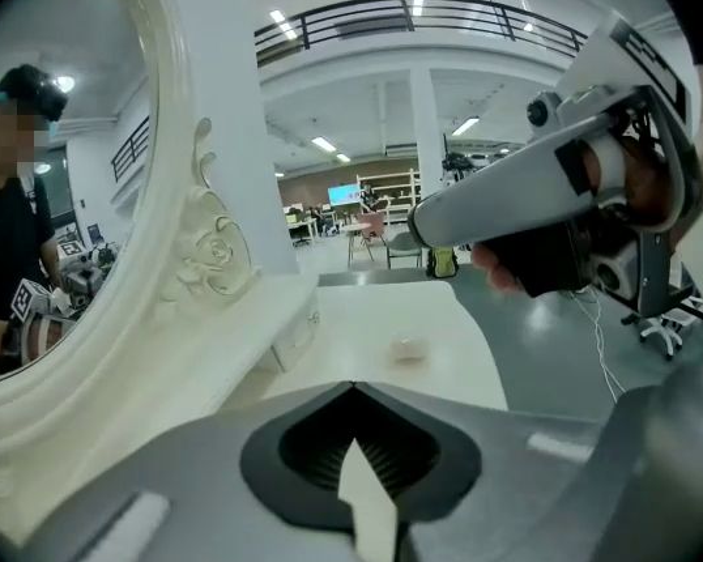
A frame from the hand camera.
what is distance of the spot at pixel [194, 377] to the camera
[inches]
6.7 inches
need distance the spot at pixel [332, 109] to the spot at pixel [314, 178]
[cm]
181.5 centimetres
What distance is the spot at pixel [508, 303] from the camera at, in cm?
158.9 centimetres
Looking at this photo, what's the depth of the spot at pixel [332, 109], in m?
2.599 metres
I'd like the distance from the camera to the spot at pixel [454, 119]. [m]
2.929 metres
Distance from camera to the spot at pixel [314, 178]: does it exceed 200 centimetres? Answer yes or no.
yes
